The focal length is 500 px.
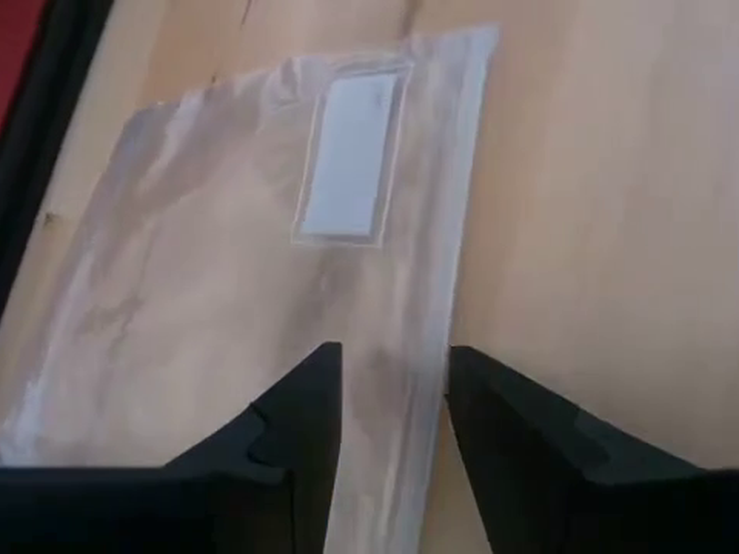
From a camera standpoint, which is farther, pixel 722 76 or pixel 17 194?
pixel 17 194

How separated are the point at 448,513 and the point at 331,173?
0.280 feet

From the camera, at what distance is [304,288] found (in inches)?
5.05

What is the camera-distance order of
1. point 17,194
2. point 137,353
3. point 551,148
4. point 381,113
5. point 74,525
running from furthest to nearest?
point 17,194 → point 137,353 → point 381,113 → point 551,148 → point 74,525

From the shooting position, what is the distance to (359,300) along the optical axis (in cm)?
11.8

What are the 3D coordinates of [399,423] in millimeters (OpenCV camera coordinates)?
(6, 31, 106)

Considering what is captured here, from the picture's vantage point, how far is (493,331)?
97 mm

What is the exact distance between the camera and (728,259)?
8.1cm

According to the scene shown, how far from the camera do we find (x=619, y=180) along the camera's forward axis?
9.1cm

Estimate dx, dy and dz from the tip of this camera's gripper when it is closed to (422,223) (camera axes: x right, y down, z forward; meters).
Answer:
(0.005, -0.032, 0.004)

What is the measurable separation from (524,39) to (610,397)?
75 mm

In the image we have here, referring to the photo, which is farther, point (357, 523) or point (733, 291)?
point (357, 523)

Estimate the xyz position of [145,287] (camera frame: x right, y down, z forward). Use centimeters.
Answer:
(-7.5, 0.3, 16.5)

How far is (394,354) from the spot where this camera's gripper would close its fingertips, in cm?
0.3

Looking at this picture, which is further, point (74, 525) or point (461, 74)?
point (461, 74)

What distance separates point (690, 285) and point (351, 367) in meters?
0.068

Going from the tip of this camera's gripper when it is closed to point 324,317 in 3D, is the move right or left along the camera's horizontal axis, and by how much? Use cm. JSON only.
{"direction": "left", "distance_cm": 1.8}

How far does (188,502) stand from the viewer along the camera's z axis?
34mm

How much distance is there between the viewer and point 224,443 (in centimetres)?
6.2

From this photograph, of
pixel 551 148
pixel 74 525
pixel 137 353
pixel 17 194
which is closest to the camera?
pixel 74 525

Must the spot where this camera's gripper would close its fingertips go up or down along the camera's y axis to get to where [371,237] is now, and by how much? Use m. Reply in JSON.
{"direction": "up", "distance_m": 0.030}

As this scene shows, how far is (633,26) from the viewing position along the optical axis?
0.313ft

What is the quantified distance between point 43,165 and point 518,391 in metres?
0.231

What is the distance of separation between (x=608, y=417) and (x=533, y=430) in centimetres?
2.5

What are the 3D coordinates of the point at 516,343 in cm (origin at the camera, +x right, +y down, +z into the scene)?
(2.8, 1.3, 9.5)

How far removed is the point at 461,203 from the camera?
0.108 metres

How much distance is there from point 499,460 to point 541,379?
1.9cm
